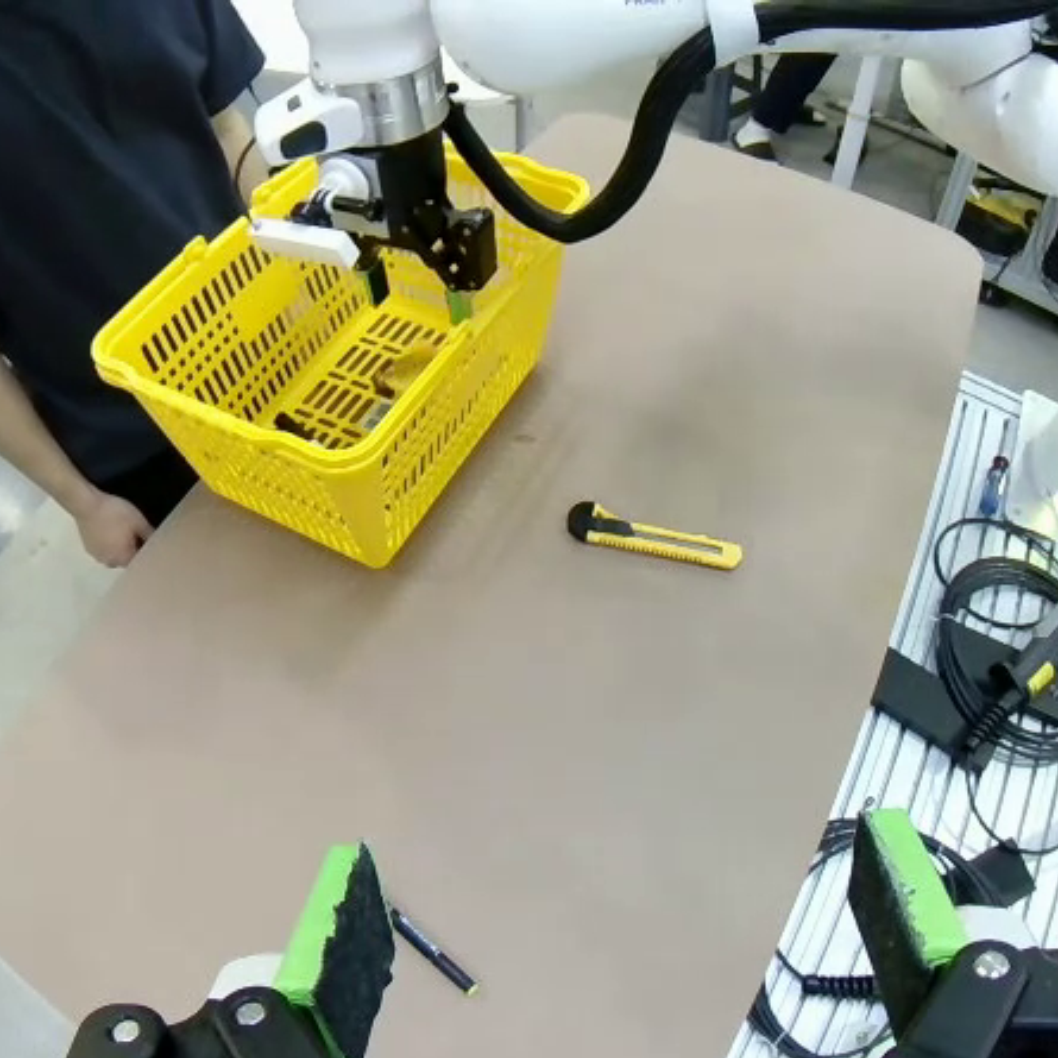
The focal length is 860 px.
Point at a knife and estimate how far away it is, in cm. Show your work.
Position in the image: (655, 540)
Edges: (566, 517), (739, 561)
Apparent size = sqrt((739 - 566)^2 + (561 - 517)^2) = 179 px
Physical size: about 14.5 cm
Depth = focal length * physical size / apparent size = 860 * 14.5 / 179 = 69.7 cm
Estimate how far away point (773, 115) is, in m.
2.483
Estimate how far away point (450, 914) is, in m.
0.546
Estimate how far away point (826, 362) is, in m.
0.826
